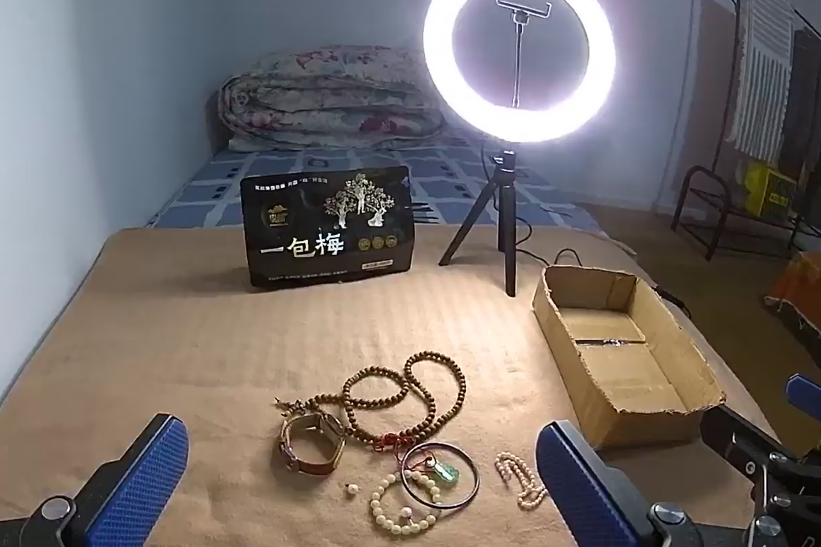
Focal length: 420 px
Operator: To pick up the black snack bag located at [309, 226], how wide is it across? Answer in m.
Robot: 0.15
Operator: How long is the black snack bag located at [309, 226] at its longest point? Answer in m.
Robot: 0.24
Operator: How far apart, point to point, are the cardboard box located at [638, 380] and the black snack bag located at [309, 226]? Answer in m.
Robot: 0.47
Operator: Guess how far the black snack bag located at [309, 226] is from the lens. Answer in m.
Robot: 0.56
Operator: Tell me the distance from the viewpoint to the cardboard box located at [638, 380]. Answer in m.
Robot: 0.42
